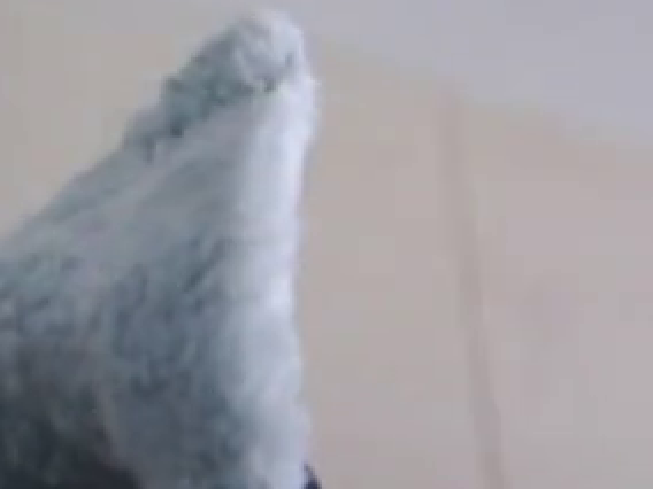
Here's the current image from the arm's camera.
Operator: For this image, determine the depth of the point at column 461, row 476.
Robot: ~56.2cm
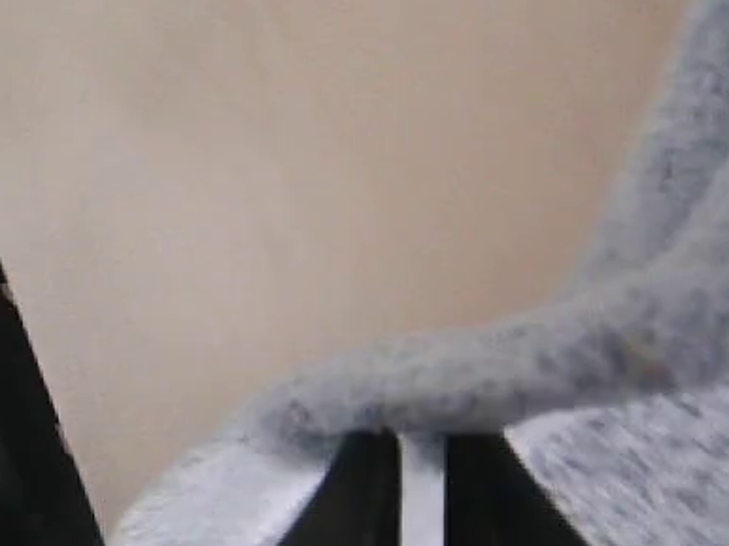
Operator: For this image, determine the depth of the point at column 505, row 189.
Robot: ~14.6cm
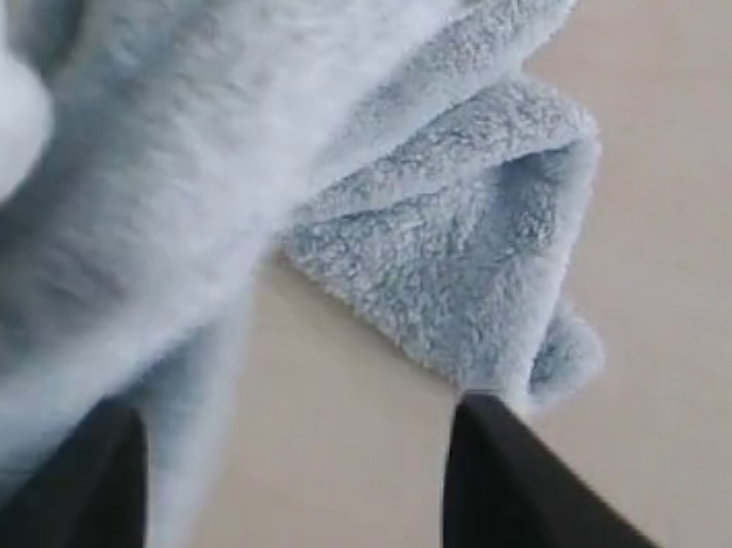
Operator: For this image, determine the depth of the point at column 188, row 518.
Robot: ~26.0cm
